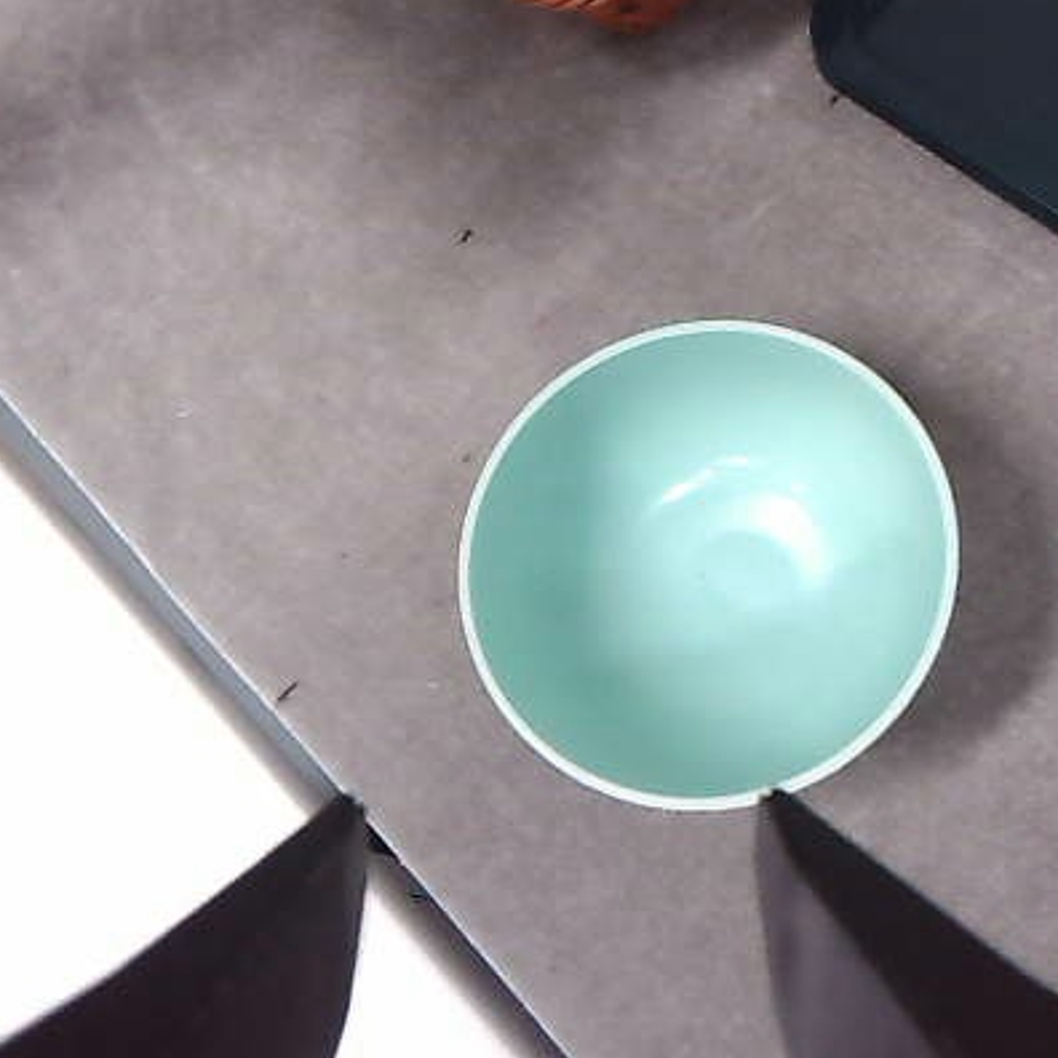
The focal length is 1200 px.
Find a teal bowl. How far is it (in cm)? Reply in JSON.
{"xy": [709, 554], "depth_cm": 33.9}
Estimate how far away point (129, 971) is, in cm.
8.8
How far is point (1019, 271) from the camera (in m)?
0.335
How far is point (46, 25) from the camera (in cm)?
48.3
